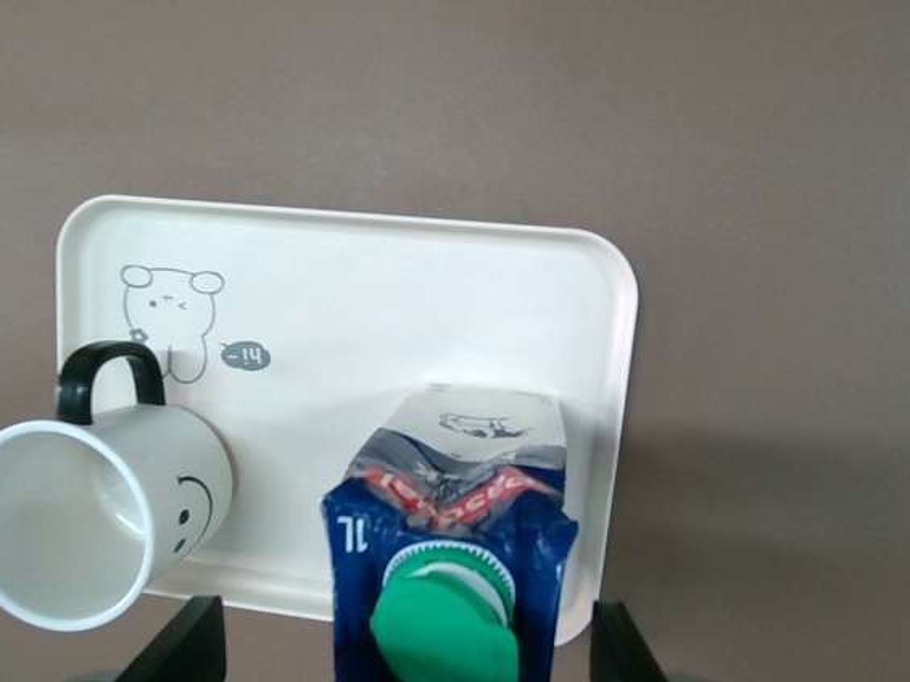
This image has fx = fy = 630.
**Question:** In the wrist-mounted camera's frame, is an up or a down shift needed to point at the milk at pixel <451, 565>?
**Answer:** up

**Question:** What is the forward (approach-axis) distance from the jaw tips to the cup at pixel <99, 516>? A rough figure will do.
**Answer:** 7 inches

**Question:** Depth of the milk at pixel <451, 565> from the viewer? A rough figure will do.
**Answer:** 6 inches

**Question:** In which lateral direction, left or right, does the cup at pixel <99, 516> sit relative to the gripper?
**Answer:** left

